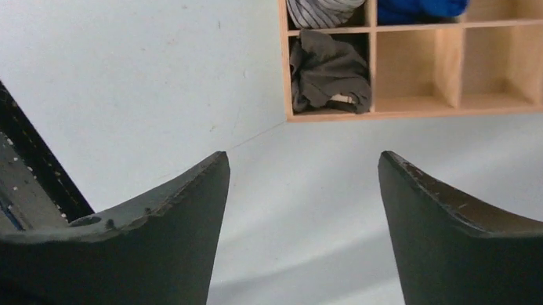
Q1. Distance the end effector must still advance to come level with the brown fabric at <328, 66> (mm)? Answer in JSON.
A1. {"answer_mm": 131}

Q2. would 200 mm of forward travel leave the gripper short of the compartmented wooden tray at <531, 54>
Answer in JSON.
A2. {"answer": false}

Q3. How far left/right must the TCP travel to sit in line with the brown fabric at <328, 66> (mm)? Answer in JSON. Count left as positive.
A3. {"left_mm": -20}

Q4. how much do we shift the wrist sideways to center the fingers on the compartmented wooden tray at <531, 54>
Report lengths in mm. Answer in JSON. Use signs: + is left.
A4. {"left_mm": -203}

